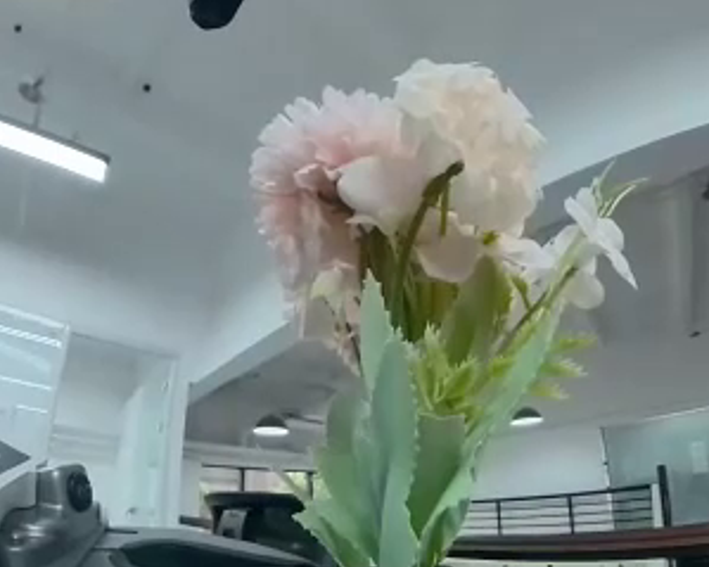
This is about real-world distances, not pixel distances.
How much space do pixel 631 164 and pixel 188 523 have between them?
4447 mm

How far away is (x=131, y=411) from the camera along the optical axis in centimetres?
365.3

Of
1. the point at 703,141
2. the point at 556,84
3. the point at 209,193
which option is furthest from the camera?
the point at 209,193

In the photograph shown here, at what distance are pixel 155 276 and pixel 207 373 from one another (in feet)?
4.40

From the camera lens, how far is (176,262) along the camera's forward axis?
411.3 cm

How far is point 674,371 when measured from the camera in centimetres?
481.3

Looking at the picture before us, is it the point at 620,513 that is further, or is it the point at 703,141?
the point at 620,513

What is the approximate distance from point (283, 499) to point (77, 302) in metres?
3.66

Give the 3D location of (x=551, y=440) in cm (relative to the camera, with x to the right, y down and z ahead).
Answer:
(402.1, 302.7, 610.1)

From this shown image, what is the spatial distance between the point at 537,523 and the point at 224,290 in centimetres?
681.4

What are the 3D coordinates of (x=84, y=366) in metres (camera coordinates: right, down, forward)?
(-2.721, 0.652, 3.178)

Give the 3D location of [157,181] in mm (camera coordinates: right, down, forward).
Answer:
(-1960, -1091, 3581)

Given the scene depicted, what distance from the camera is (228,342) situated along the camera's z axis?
10.625ft

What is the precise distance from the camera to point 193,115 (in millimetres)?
3066

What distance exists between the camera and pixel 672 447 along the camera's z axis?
4.94 metres

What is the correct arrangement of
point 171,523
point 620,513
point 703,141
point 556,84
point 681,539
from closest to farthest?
point 681,539 < point 703,141 < point 556,84 < point 171,523 < point 620,513

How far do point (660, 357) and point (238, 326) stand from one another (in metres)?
6.81

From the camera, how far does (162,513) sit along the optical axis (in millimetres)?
2729

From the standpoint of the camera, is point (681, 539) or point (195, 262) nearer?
point (681, 539)

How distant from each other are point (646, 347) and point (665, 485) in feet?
8.29

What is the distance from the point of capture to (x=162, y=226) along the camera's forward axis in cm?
398.1

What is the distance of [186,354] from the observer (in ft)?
12.02

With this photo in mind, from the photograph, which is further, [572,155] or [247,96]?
[247,96]
